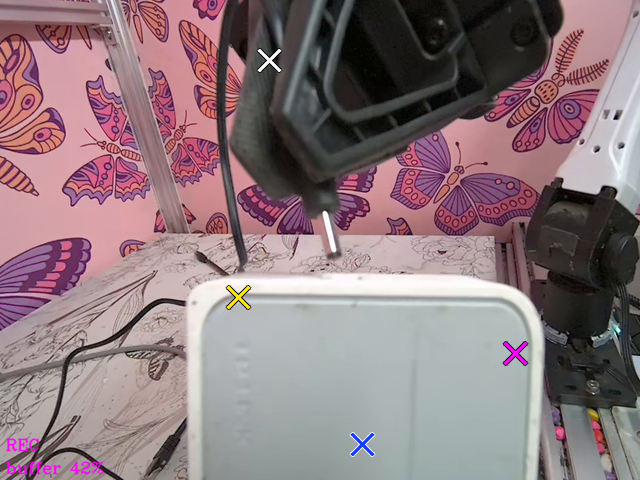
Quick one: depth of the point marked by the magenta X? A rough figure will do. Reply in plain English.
From the viewpoint of this photo, the point marked by the magenta X is 7 centimeters away.
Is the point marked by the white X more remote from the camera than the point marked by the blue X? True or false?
true
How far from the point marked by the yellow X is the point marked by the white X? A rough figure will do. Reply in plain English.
distance from the point marked by the white X to the point marked by the yellow X is roughly 5 centimeters
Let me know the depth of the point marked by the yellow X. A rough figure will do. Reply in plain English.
The camera is separated from the point marked by the yellow X by 8 centimeters.
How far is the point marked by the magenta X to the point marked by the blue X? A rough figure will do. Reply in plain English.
As the crow flies, the point marked by the magenta X to the point marked by the blue X is 3 centimeters.
